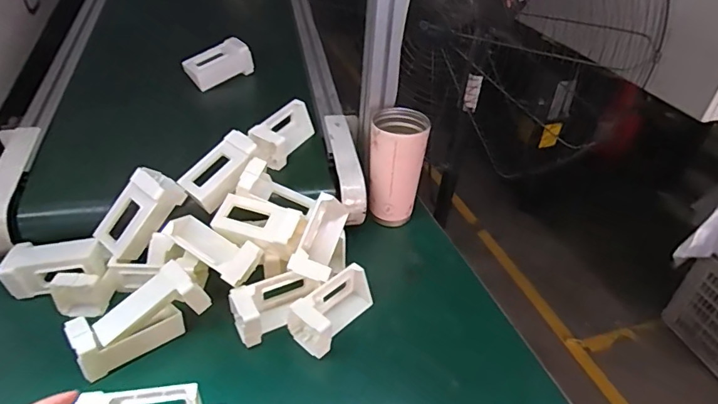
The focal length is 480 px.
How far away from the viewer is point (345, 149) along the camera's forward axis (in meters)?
0.723

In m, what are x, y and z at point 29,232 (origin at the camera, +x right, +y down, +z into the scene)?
(-0.410, 0.038, 0.592)

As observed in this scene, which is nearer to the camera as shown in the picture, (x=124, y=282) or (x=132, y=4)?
(x=124, y=282)

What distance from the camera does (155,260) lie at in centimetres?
59.5

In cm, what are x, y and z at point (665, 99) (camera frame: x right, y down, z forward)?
(78.1, -26.1, 121.4)

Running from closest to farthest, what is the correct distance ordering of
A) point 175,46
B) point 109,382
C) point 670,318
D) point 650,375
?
point 109,382 < point 175,46 < point 650,375 < point 670,318

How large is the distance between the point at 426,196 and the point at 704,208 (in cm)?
88.7

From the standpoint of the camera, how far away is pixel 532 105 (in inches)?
65.97

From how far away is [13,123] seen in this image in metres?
0.691

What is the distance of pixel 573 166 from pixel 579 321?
73.6cm

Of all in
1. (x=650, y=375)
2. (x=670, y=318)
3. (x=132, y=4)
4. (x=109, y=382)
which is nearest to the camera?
(x=109, y=382)

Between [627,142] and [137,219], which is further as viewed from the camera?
[627,142]

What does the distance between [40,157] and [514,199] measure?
5.590ft

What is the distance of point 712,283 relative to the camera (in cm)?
142.7

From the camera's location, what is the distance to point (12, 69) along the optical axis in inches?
34.91

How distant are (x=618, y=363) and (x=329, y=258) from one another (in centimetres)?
122.5

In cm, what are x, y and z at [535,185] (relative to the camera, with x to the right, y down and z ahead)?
(78.2, -7.3, 210.1)

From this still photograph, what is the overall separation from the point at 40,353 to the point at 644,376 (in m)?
1.510

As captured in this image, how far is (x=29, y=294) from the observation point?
0.574 m

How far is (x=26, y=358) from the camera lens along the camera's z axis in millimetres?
556

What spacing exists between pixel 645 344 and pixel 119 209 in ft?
5.083

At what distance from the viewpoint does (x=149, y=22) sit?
1.137 meters
